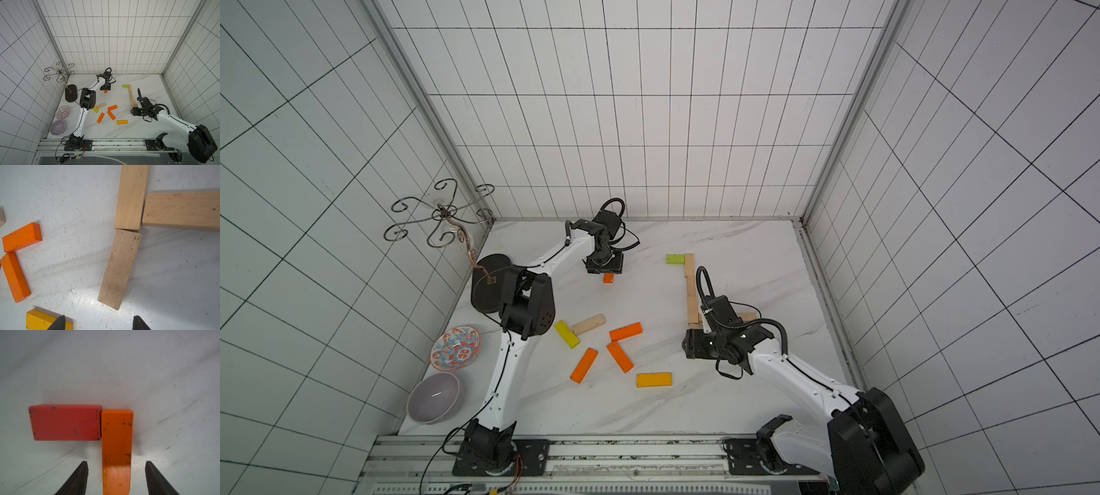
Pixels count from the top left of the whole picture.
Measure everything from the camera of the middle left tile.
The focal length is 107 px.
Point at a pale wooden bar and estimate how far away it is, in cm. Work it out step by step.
Pixel: (119, 269)
Edge pixels: (108, 306), (129, 231)
Size in the image = √((129 − 108)² + (306 − 231)²) = 78 px
True size ≈ 8.8 cm
Depth = focal length × true size / size in the image = 107 × 8.8 / 78 = 12.1 cm
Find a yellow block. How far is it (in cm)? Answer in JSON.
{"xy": [39, 324], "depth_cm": 17.8}
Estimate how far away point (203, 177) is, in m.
0.107
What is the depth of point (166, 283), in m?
0.123
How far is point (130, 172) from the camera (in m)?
0.119
